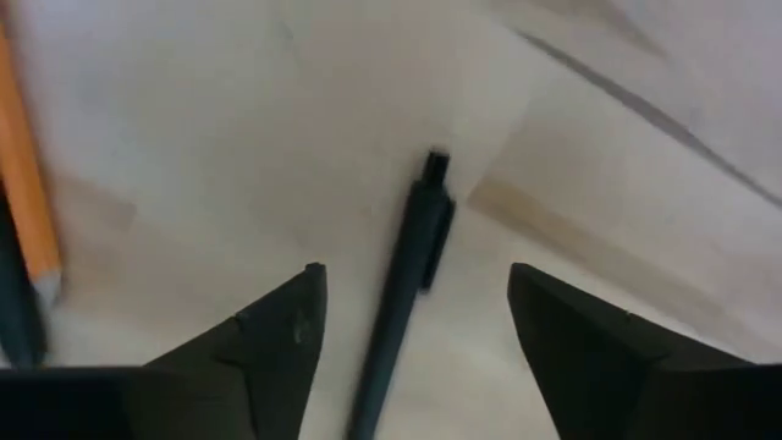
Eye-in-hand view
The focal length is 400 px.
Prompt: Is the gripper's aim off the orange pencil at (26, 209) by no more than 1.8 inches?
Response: no

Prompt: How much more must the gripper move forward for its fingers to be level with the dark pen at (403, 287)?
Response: 10 millimetres or so.

